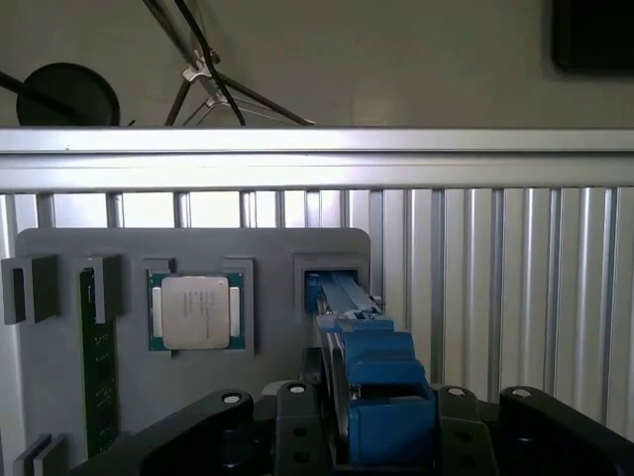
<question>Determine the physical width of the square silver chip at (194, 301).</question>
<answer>That'd be about 39 mm.</answer>
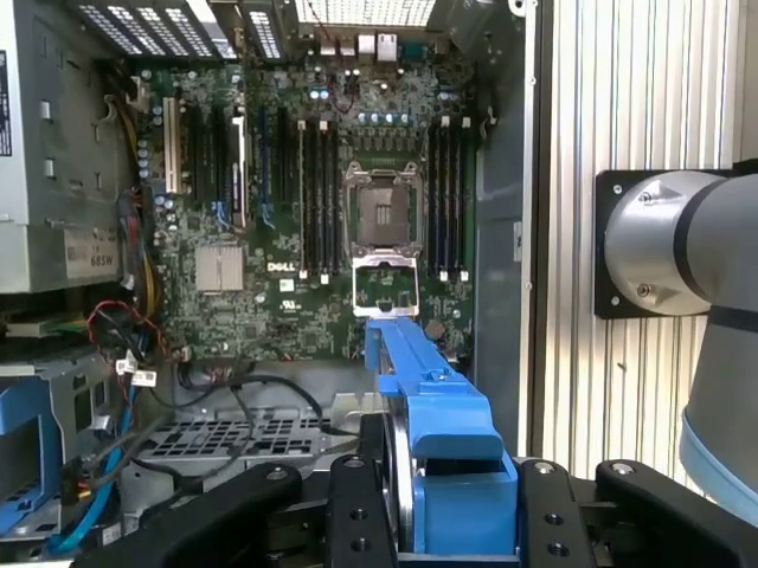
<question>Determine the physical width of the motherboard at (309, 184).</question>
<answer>That'd be about 309 mm.</answer>
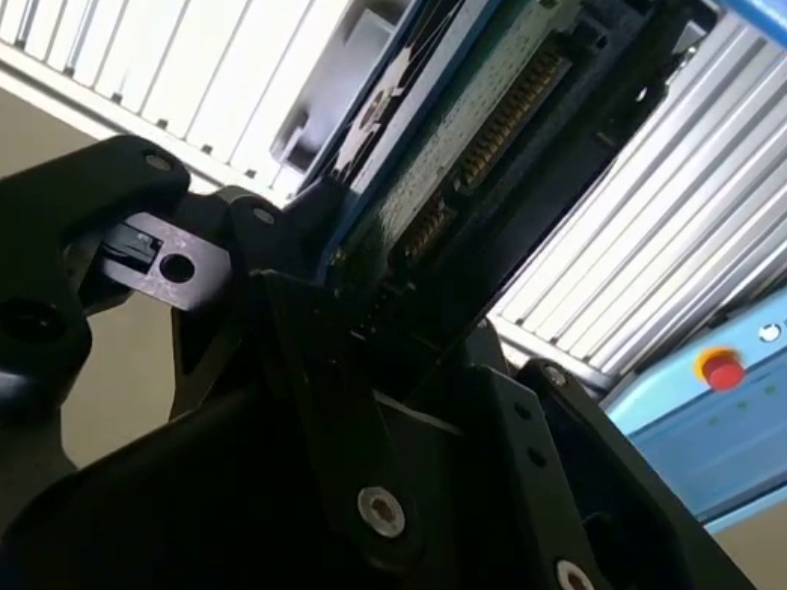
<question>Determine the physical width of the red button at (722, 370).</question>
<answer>That'd be about 30 mm.</answer>
